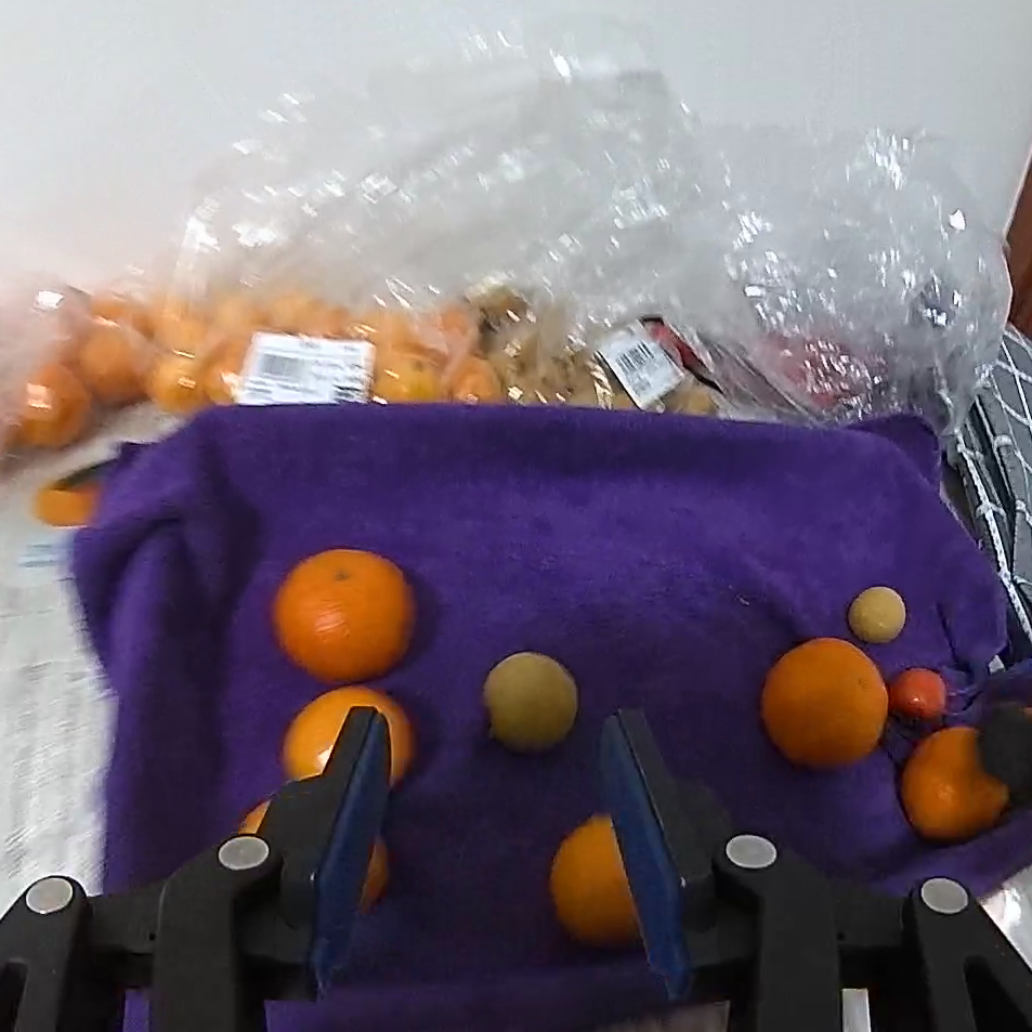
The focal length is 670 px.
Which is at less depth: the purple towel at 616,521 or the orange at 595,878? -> Closer: the orange
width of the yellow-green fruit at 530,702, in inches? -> I'd estimate 1.1 inches.
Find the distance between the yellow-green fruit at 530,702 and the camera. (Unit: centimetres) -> That's 18.5 centimetres.
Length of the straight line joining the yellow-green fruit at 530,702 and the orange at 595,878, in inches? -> About 2.2 inches apart.
